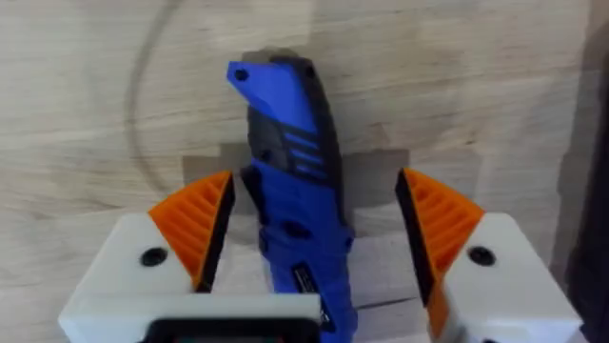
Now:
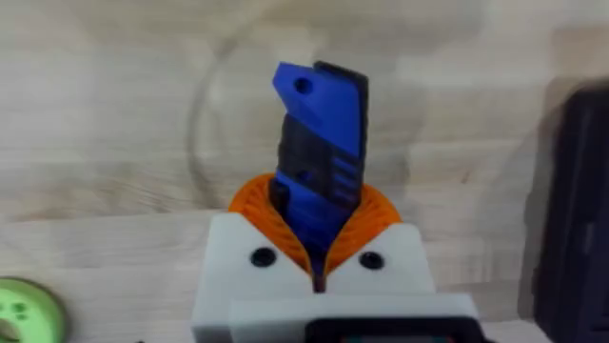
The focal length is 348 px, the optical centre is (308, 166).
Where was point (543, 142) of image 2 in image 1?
[588, 77]
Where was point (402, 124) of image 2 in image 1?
[376, 68]
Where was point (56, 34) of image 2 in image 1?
out of view
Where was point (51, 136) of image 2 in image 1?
out of view
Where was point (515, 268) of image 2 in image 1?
[544, 250]
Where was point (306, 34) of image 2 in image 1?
out of view
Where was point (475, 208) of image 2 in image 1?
[488, 177]
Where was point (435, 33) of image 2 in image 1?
out of view
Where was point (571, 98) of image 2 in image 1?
out of view
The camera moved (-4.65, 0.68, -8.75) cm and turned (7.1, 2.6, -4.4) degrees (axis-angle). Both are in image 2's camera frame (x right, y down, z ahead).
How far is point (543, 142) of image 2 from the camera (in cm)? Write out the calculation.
Match in image 1: (588, 77)
Lens distortion: small
Corrected for the turn = (588, 77) rotated by (-7.1, -2.6, 4.4) degrees = (562, 144)
Disparity in x = 562 - 543 = 19 px
Pixels from centre = 562 - 308 = 254 px
Depth = (focal length * move right - pixels from centre * move ahead) / disparity = (348 * (-4.65) - 254 * (-8.75)) / 19 = (-1618.2 - (-2222.5)) / 19 = 604.3 / 19 = 31.8 cm
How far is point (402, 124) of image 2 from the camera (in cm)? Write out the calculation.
Match in image 1: (376, 68)
Lens distortion: small
Corrected for the turn = (376, 68) rotated by (-7.1, -2.6, 4.4) degrees = (364, 118)
Disparity in x = 364 - 402 = -38 px
Pixels from centre = 364 - 308 = 56 px
Depth = (focal length * move right - pixels from centre * move ahead) / disparity = (348 * (-4.65) - 56 * (-8.75)) / (-38) = (-1618.2 - (-490)) / (-38) = -1128.2 / (-38) = 29.7 cm
